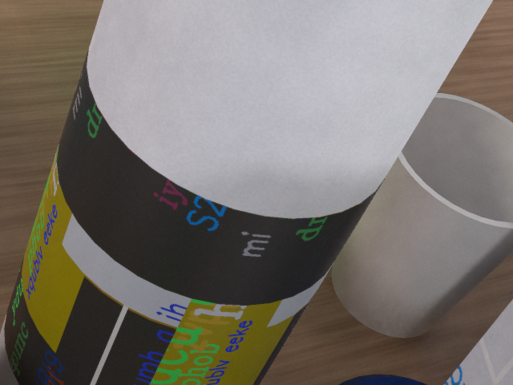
**How far is the cup at (x=426, y=233) located from pixel (x=451, y=136)?**
67 millimetres

**How far is pixel (x=202, y=6) located from pixel (x=403, y=289)?**
240 millimetres

**How far is pixel (x=453, y=253) located from pixel (x=262, y=143)?**
194 millimetres

**How far is pixel (x=436, y=257) located from pixel (x=182, y=28)?**
217 millimetres

**Is pixel (x=436, y=257) nearer to the camera than pixel (x=182, y=28), or the other way round?**
pixel (x=182, y=28)

